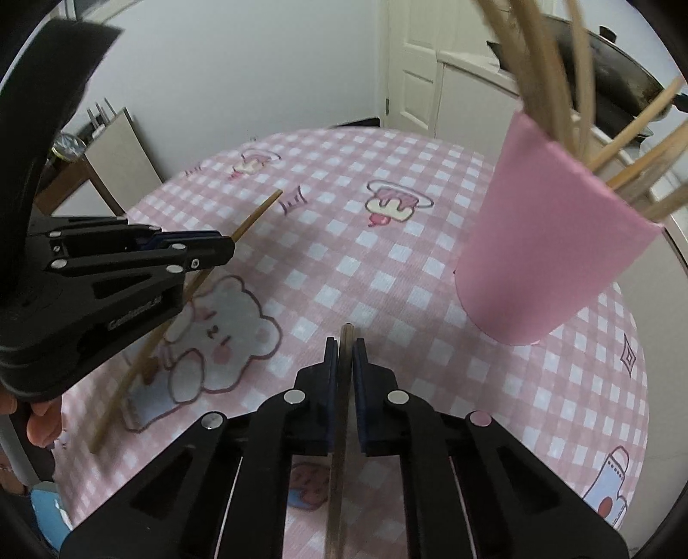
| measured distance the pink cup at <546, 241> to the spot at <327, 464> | 133 millimeters |
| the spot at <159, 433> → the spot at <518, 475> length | 175 millimeters |
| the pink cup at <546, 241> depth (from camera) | 72 millimeters |
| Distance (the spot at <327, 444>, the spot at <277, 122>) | 1560 millimeters |
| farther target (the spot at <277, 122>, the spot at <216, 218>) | the spot at <277, 122> |
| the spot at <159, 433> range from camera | 112 millimeters |
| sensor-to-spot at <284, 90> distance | 1120 millimeters |
